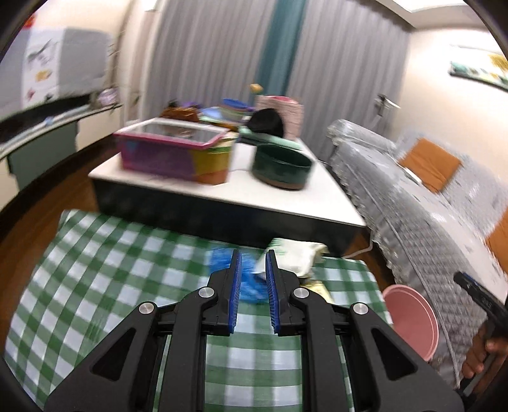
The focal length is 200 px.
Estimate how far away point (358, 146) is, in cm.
142.5
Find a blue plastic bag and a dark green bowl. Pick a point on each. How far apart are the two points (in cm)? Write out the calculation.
Blue plastic bag: at (253, 288), depth ≈ 28.4 cm
Dark green bowl: at (279, 166), depth ≈ 38.2 cm
Gap across the image ≈ 21.3 cm
Depth gap = 38.2 − 28.4 = 9.8 cm
Straight-line distance = √(gap across the image² + depth gap²) = √(21.3² + 9.8²) = 23.4 cm
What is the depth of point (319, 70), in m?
1.639
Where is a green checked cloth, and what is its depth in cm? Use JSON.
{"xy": [103, 265], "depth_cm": 25.3}
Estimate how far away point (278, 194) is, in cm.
38.5
